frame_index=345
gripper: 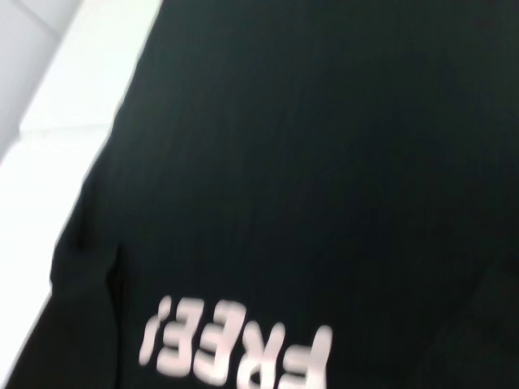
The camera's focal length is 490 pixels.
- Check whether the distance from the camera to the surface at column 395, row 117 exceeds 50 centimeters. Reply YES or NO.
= NO
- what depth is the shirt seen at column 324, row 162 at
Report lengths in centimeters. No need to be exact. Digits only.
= 39
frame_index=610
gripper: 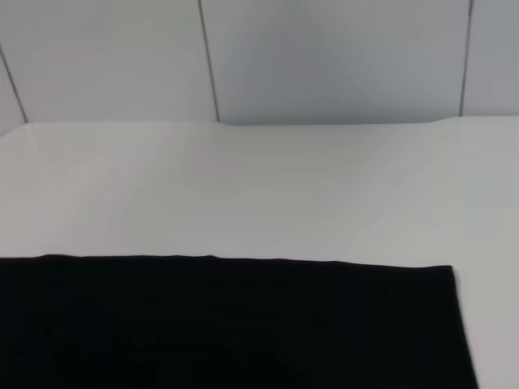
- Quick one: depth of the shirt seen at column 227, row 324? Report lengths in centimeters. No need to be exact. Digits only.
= 42
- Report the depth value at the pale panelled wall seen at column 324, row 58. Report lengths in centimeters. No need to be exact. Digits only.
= 76
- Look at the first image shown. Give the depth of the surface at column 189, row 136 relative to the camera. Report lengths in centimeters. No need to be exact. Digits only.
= 50
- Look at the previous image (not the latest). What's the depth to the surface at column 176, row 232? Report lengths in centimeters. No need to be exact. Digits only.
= 44
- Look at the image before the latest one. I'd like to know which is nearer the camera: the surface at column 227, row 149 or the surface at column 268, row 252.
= surface at column 268, row 252
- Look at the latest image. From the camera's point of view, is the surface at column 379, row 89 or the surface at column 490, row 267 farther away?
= surface at column 379, row 89
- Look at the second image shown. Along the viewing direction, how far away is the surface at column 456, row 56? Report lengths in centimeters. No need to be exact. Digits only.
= 73
